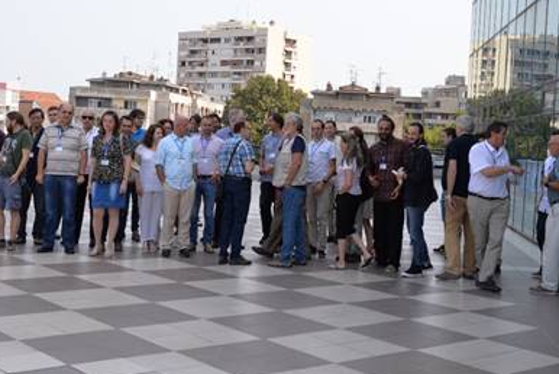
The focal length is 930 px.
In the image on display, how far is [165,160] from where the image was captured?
12.1 metres

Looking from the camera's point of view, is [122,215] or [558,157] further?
[122,215]

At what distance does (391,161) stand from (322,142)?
1.23 metres

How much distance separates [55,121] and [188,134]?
69.4 inches

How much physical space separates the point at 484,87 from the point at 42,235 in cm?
1523

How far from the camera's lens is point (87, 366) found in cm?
616

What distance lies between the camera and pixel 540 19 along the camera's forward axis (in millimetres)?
17052

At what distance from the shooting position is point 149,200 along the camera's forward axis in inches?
500

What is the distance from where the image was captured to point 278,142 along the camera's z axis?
40.9 feet

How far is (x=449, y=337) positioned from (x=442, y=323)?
0.56m

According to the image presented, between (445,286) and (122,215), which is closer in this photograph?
(445,286)

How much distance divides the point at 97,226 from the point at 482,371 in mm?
6474

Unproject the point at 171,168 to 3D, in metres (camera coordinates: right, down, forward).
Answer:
(-1.40, -0.24, 12.09)

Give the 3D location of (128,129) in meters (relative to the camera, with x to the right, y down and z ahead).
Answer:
(-2.09, -0.79, 12.85)

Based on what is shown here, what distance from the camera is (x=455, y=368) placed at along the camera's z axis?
669 centimetres

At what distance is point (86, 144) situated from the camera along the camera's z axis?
12.2m

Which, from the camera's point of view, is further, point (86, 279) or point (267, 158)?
point (267, 158)

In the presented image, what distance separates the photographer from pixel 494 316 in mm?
8922

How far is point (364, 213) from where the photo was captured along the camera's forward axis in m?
12.8

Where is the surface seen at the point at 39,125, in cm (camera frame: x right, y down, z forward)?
(-323, -83, 1257)

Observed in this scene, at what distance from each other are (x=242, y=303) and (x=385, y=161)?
3.65 metres
